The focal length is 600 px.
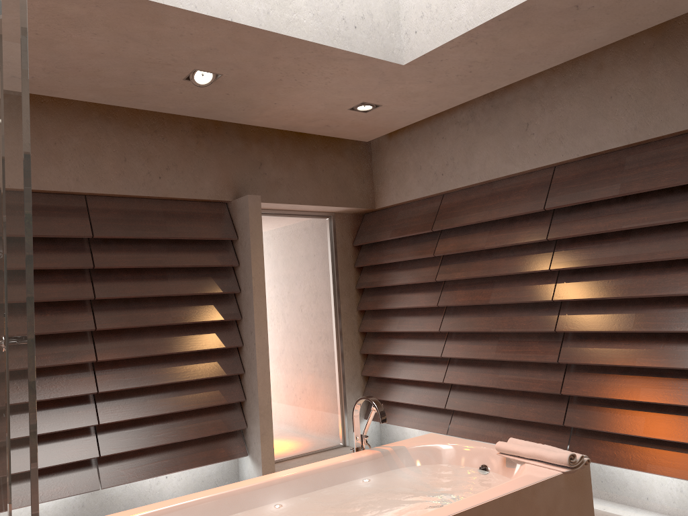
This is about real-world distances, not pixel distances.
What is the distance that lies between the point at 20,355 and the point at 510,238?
10.5 feet

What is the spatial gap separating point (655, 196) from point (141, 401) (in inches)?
129

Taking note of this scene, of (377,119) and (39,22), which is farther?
(377,119)

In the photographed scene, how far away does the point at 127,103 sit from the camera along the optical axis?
3618mm

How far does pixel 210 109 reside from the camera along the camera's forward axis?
3.82 meters

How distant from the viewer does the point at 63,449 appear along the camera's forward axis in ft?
11.4

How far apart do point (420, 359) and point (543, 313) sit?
1228 millimetres

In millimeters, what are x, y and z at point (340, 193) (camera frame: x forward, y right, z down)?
(4936, -31, -532)

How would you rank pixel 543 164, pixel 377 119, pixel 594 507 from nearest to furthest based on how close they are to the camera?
pixel 594 507 < pixel 543 164 < pixel 377 119

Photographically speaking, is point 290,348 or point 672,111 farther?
point 290,348

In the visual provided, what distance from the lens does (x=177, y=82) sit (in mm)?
3350

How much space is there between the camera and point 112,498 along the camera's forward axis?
3.75 metres

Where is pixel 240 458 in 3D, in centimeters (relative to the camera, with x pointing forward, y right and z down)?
(424, -73, 143)

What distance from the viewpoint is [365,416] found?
517cm

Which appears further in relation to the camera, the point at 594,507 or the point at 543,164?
the point at 543,164

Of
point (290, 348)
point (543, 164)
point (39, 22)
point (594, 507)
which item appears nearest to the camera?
point (39, 22)

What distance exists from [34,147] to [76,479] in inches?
78.4

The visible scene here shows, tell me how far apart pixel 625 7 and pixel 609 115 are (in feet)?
2.60

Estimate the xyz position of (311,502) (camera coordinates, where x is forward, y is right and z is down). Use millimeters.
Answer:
(2400, -131, 986)

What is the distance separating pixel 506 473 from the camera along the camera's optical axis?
2.58 m

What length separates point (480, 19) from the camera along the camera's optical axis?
2867 millimetres

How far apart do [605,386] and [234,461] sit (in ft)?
8.31

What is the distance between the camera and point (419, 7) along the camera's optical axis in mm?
3198
